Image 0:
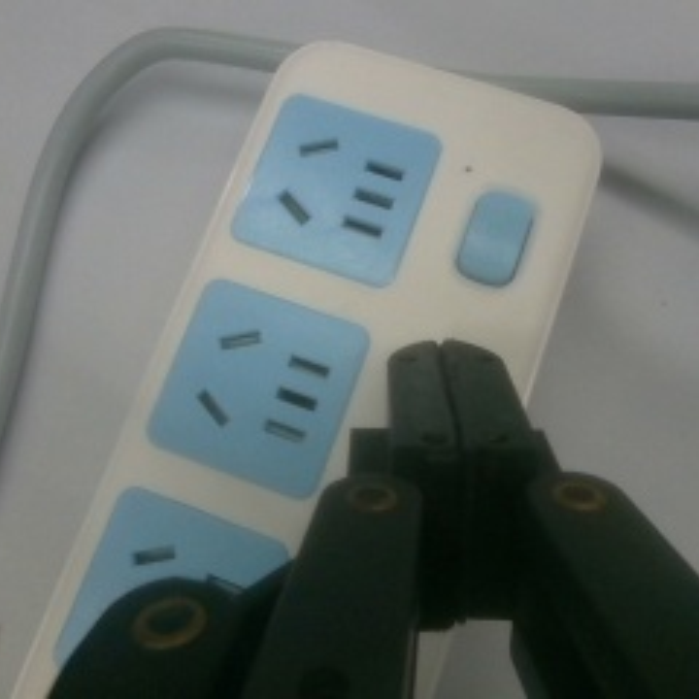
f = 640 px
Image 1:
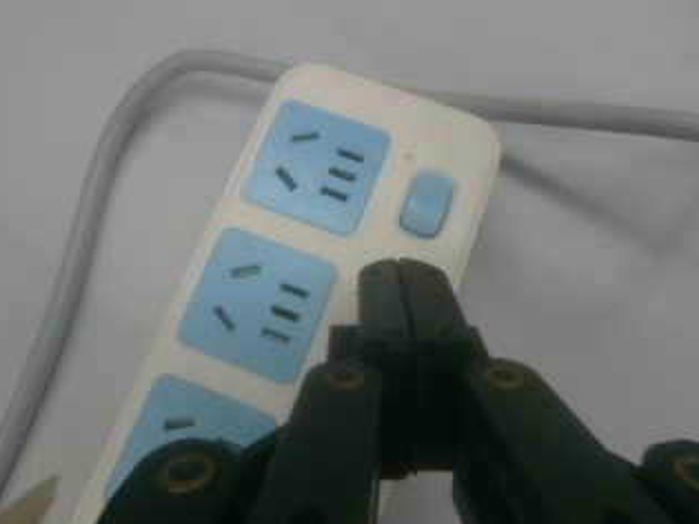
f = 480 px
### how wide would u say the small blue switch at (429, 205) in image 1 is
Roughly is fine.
About 12 mm

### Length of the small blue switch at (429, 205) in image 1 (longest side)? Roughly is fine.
About 18 mm

